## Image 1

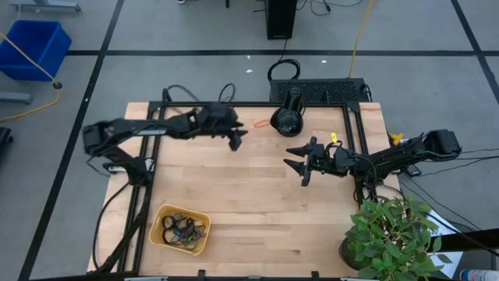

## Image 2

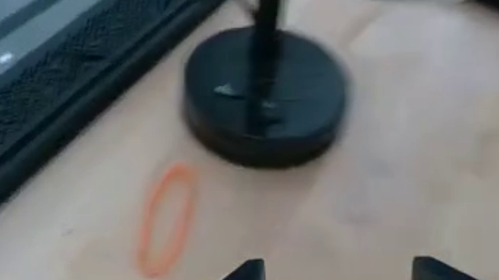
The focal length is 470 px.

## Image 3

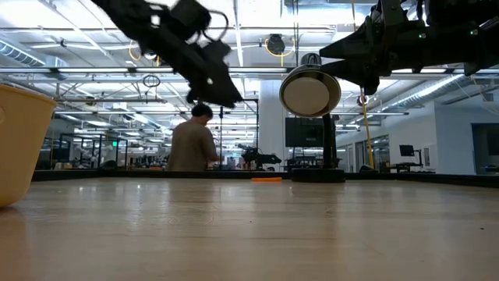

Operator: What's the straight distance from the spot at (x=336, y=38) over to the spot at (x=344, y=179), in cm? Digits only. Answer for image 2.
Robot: 15.9
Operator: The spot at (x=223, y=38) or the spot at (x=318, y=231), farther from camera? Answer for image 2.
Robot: spot at (x=223, y=38)
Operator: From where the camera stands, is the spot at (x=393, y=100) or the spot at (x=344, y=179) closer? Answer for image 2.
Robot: spot at (x=344, y=179)
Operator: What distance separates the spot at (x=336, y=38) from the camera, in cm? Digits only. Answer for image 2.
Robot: 43.3
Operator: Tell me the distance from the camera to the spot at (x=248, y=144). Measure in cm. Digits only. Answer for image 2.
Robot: 32.1
